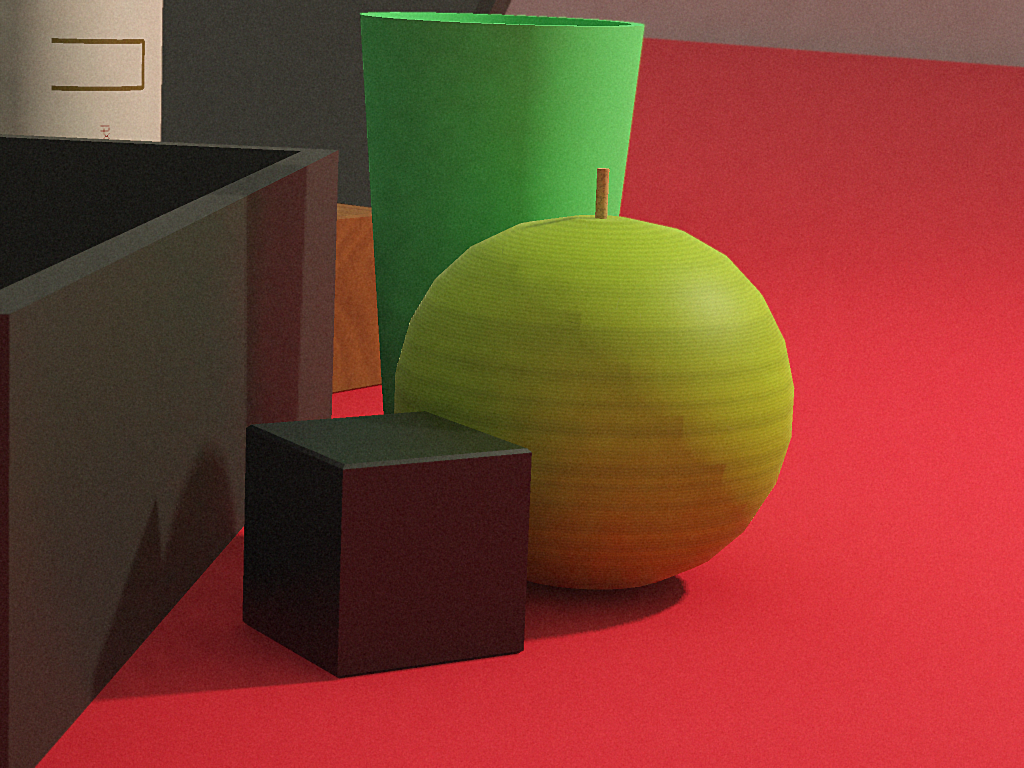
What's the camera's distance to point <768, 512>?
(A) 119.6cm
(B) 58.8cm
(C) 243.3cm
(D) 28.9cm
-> B
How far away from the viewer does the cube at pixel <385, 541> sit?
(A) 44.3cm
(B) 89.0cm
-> A
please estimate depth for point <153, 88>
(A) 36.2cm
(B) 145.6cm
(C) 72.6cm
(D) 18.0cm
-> C
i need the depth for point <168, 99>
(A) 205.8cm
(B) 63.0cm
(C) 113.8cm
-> C
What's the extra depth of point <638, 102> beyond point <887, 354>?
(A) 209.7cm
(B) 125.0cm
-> B
